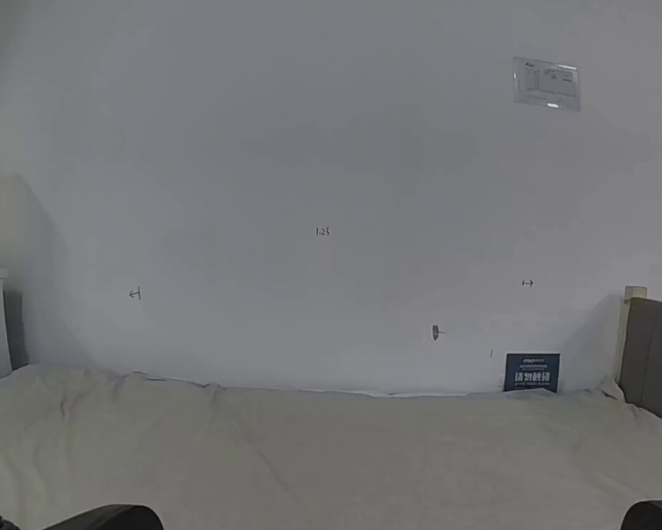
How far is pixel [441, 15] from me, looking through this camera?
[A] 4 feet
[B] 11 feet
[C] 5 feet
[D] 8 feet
A
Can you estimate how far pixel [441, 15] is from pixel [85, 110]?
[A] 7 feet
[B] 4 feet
B
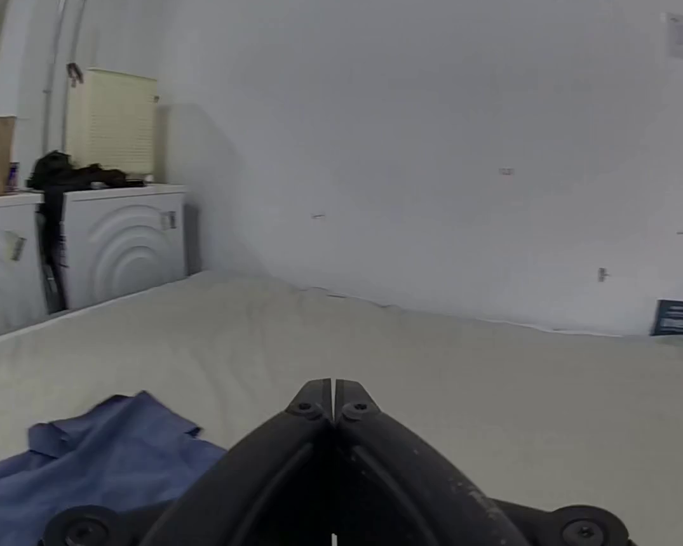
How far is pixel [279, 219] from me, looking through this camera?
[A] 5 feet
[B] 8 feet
A
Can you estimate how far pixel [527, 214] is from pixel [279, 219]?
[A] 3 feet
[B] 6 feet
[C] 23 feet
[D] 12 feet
A
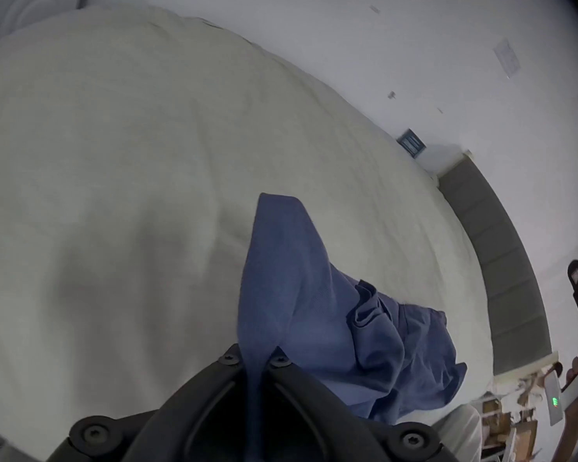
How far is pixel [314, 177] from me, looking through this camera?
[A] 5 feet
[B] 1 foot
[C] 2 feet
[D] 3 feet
B
